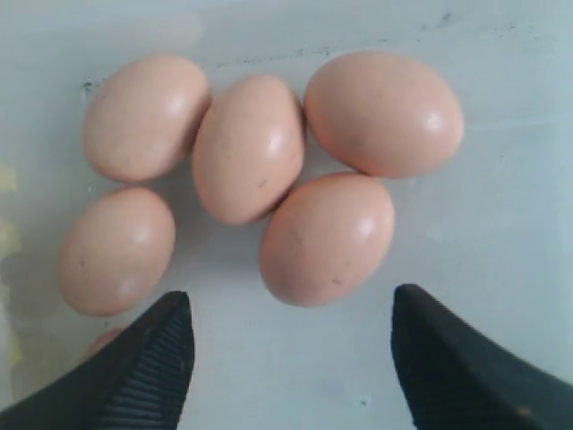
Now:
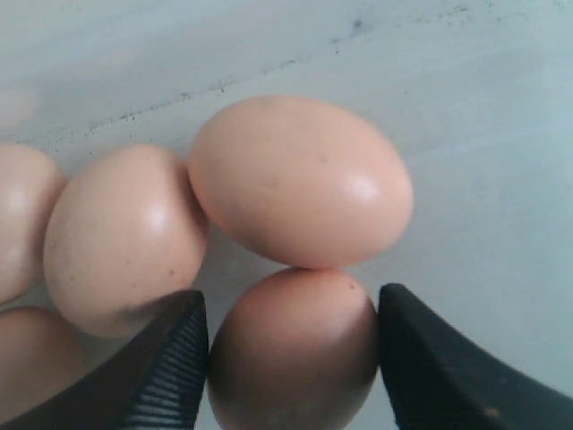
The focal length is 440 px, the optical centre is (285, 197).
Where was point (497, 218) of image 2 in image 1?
[507, 184]
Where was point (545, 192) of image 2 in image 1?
[544, 170]
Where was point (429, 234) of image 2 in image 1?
[455, 189]
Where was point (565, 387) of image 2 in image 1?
[538, 319]
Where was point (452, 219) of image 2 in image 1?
[474, 180]
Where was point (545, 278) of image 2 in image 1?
[535, 234]
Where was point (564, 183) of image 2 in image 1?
[559, 166]
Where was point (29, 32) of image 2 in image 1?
out of view
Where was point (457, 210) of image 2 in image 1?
[479, 175]
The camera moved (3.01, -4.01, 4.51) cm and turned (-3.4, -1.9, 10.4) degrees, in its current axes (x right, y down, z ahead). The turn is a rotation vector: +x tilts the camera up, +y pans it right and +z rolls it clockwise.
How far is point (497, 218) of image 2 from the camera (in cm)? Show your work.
Match in image 1: (507, 184)
Lens distortion: small
Without the rotation = (507, 184) rotated by (3.4, 1.9, -10.4) degrees = (518, 115)
Parallax in y = 115 − 218 = -103 px
Pixels from centre = 115 − 197 = -82 px
Depth = (focal length × move down − pixels from centre × move ahead) / parallax = (440 × (-4.01) − (-82) × 4.51) / (-103) = (-1764.4 − (-369.82)) / (-103) = -1394.58 / (-103) = 13.5 cm
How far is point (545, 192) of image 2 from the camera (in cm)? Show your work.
Match in image 1: (544, 170)
Lens distortion: small
Without the rotation = (544, 170) rotated by (3.4, 1.9, -10.4) degrees = (554, 94)
Parallax in y = 94 − 192 = -98 px
Pixels from centre = 94 − 197 = -103 px
Depth = (focal length × move down − pixels from centre × move ahead) / parallax = (440 × (-4.01) − (-103) × 4.51) / (-98) = (-1764.4 − (-464.53)) / (-98) = -1299.87 / (-98) = 13.3 cm
